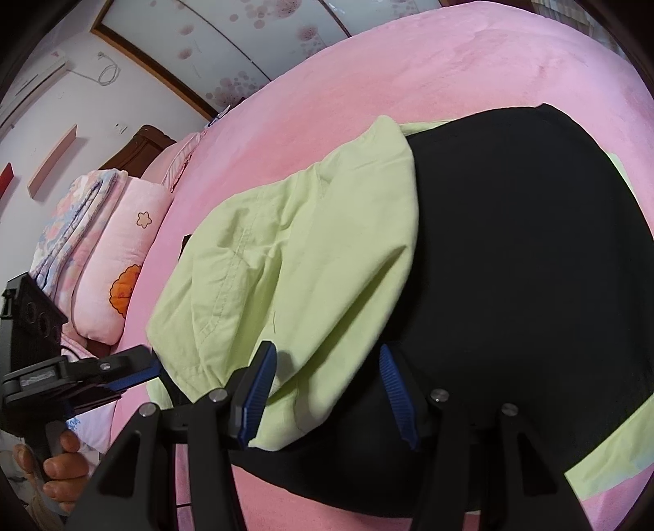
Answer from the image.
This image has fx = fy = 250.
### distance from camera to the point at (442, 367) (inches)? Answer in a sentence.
The camera is 4.5 inches from the point at (442, 367).

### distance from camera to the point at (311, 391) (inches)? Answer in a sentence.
The camera is 5.2 inches from the point at (311, 391).

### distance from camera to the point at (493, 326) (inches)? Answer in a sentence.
The camera is 4.1 inches from the point at (493, 326).

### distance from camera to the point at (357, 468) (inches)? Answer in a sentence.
The camera is 4.4 inches from the point at (357, 468).

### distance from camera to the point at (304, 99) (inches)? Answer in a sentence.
The camera is 19.0 inches from the point at (304, 99).

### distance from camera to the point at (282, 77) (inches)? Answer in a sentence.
The camera is 32.9 inches from the point at (282, 77).

